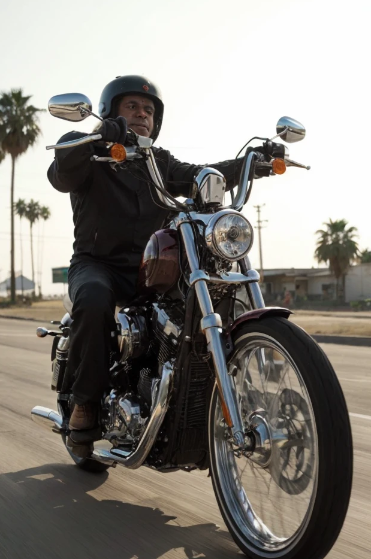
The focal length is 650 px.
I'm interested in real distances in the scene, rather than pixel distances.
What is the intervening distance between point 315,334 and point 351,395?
30.0 ft

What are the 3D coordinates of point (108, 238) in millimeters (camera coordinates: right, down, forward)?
(-420, -225, 3579)

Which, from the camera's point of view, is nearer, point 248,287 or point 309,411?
point 309,411

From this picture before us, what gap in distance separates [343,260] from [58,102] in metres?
60.7

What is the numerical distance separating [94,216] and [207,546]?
5.89 feet

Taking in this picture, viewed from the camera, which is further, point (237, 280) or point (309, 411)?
point (237, 280)

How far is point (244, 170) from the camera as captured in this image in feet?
9.86

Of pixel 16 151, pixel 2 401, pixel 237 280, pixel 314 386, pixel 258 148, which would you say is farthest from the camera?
pixel 16 151

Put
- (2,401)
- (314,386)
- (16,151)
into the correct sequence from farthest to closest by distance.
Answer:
(16,151) > (2,401) > (314,386)

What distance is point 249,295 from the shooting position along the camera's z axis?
2.78 m

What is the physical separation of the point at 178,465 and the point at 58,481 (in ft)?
3.92

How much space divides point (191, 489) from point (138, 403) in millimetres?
770

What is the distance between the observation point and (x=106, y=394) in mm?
3335

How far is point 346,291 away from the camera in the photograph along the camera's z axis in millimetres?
67909

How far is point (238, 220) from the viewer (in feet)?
8.67

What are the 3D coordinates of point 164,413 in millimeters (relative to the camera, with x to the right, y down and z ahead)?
(-88, 565, 2756)

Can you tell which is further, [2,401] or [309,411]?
[2,401]

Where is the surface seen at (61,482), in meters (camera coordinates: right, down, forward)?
(-0.71, 1.17, 3.76)

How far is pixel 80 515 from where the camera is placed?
315 cm

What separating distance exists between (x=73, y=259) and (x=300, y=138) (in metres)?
1.44

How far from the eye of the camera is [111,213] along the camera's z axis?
3588 mm

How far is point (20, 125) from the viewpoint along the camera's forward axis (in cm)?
4361

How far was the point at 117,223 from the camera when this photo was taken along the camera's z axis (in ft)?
11.8
